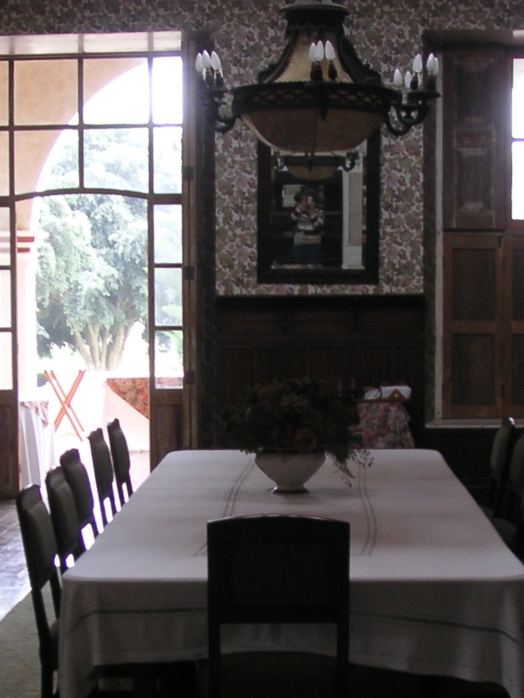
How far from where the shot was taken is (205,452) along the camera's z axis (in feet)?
21.2

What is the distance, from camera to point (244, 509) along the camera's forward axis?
4916 mm

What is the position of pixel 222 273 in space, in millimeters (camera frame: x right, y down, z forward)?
(-265, -508, 9197)

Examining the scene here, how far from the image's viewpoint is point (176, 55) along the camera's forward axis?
9638 millimetres

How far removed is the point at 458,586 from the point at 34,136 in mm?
6750

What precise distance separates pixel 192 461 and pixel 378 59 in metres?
3.97

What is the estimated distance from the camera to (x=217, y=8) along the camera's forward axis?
9189 mm

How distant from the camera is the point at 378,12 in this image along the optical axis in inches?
358

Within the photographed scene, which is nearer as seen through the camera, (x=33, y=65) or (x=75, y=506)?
(x=75, y=506)

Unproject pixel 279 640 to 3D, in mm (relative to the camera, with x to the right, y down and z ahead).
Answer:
(47, 810, 3698)

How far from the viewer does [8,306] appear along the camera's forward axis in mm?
9846

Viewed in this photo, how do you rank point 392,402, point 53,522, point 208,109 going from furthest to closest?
1. point 392,402
2. point 208,109
3. point 53,522

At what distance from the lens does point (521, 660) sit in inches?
146

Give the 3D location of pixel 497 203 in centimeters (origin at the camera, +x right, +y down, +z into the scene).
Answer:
(164, -101, 940)

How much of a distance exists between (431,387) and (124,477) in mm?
3634

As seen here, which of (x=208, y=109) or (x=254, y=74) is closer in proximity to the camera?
(x=208, y=109)

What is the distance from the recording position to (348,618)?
3.65 meters

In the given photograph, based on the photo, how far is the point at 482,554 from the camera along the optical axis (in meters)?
4.07

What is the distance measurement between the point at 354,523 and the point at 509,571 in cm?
91

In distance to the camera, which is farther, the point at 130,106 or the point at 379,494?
the point at 130,106

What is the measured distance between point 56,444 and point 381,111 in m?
9.13

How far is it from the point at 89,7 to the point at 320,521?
254 inches

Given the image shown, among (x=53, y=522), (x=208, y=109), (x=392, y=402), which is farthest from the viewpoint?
(x=392, y=402)
